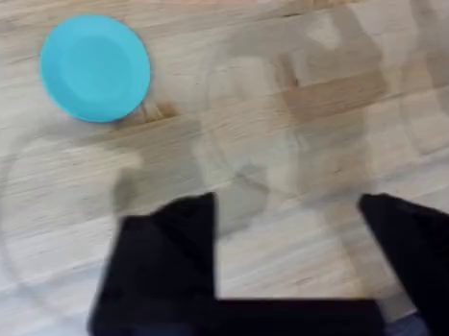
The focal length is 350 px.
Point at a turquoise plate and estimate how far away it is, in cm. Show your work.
Position in the image: (94, 60)
Endpoints: (40, 68), (149, 68)
Apparent span = 149 - 40 = 109 px
True span ≈ 11.3 cm
Depth = focal length × true span / apparent span = 350 × 11.3 / 109 = 36.3 cm
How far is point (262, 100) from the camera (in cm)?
43.9
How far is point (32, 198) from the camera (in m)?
0.379
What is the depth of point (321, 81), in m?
0.458
